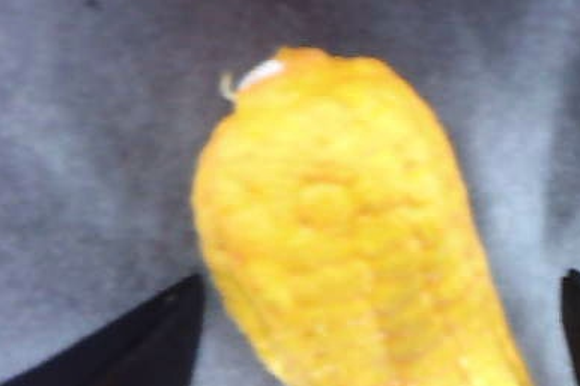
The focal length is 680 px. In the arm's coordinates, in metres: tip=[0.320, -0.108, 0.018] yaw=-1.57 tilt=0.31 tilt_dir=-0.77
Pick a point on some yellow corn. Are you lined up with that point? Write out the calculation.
Yellow corn: pixel (358, 308)
Where the gripper would land: (382, 295)
Error right in the image ≈ -0.010 m
Error up in the image ≈ 0.010 m
Image right, in the arm's axes = (cos(yaw), sin(yaw)) = (cos(-1.57), sin(-1.57)) = (0.001, -1.000)
Image up, in the arm's axes = (-sin(yaw), cos(yaw)) = (1.000, 0.001)
Move = error right · image right + error up · image up = -0.010 · (0.001, -1.000) + 0.010 · (1.000, 0.001) = (0.010, 0.010) m
Goal = tip + move = (0.320, -0.108) + (0.010, 0.010) = (0.330, -0.098) m
Distance to move = √(0.010² + 0.010²) = 0.014 m
Lined up (within 0.02 m)? 0.014 < 0.02, so yes
